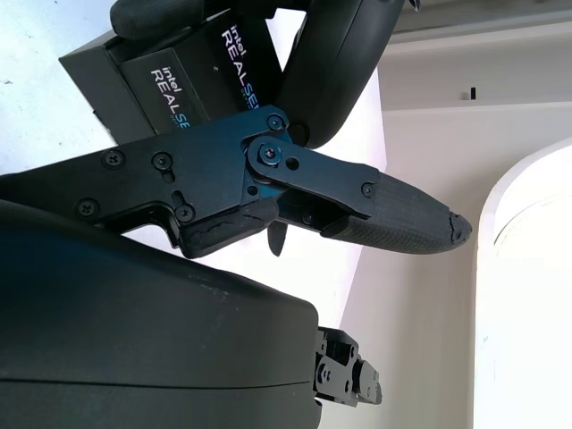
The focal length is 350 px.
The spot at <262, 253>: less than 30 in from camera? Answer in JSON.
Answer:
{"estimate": true}
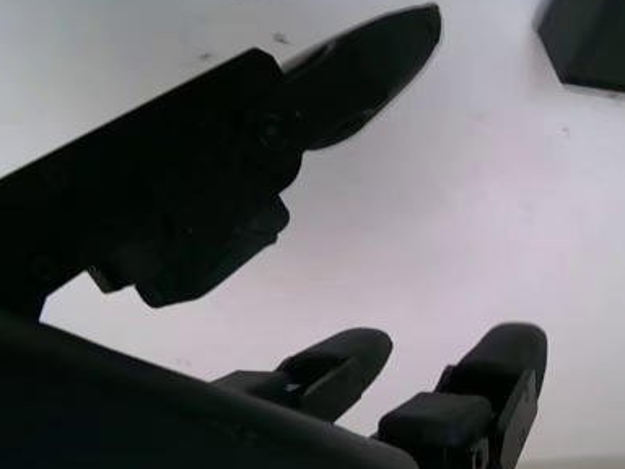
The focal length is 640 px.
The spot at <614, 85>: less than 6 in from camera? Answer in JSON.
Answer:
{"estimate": false}
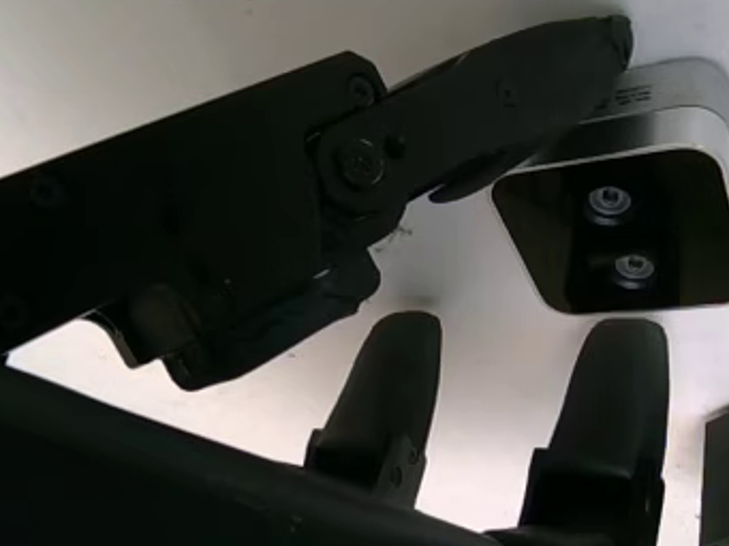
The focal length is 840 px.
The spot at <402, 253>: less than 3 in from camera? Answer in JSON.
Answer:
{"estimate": false}
